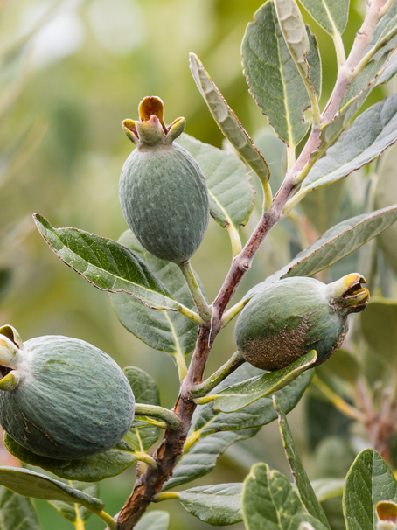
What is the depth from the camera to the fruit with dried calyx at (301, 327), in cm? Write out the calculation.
Edges: (236, 320), (366, 306)
Physical size parallel to the image plane ≈ 3.2 cm
Size in the image = √((366 - 236)² + (320 - 306)²) = 131 px
Focal length ≈ 3460 px
Depth = focal length · physical size / size in the image = 3460 · 3.2 / 131 = 84.5 cm
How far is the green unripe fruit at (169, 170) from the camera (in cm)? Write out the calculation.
Edges: (139, 105), (190, 258)
Physical size parallel to the image plane ≈ 3.9 cm
Size in the image = √((190 - 139)² + (258 - 105)²) = 161 px
Depth = focal length · physical size / size in the image = 3460 · 3.9 / 161 = 83.8 cm
